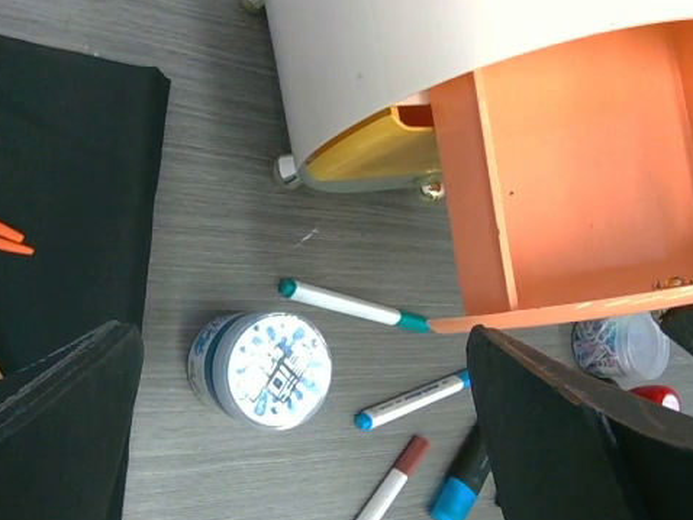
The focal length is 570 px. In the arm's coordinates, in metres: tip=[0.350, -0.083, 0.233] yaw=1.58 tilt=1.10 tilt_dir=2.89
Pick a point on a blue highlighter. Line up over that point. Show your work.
Blue highlighter: at (470, 467)
Spot straight below the gripper: (144, 350)
Gap right in the image ≈ 0.239 m
Gap up in the image ≈ -0.085 m
Image right, in the arm's axes = (cos(yaw), sin(yaw)) = (cos(1.58), sin(1.58)) = (-0.009, 1.000)
Image up, in the arm's axes = (-sin(yaw), cos(yaw)) = (-1.000, -0.009)
Move = gap right × image right + gap up × image up = 0.239 × (-0.009, 1.000) + (-0.085) × (-1.000, -0.009) = (0.083, 0.240) m
Goal = tip + move = (0.350, -0.083) + (0.083, 0.240) = (0.433, 0.157) m
Distance to move = √(0.083² + 0.240²) = 0.254 m
Already lined up (within 0.02 m)? 0.254 ≥ 0.02, so no
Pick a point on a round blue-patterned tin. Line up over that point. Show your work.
Round blue-patterned tin: at (258, 368)
Spot straight below the gripper: (144, 350)
Gap right in the image ≈ 0.047 m
Gap up in the image ≈ -0.010 m
Image right, in the arm's axes = (cos(yaw), sin(yaw)) = (cos(1.58), sin(1.58)) = (-0.009, 1.000)
Image up, in the arm's axes = (-sin(yaw), cos(yaw)) = (-1.000, -0.009)
Move = gap right × image right + gap up × image up = 0.047 × (-0.009, 1.000) + (-0.010) × (-1.000, -0.009) = (0.010, 0.047) m
Goal = tip + move = (0.350, -0.083) + (0.010, 0.047) = (0.360, -0.036) m
Distance to move = √(0.010² + 0.047²) = 0.048 m
Already lined up (within 0.02 m)? 0.048 ≥ 0.02, so no
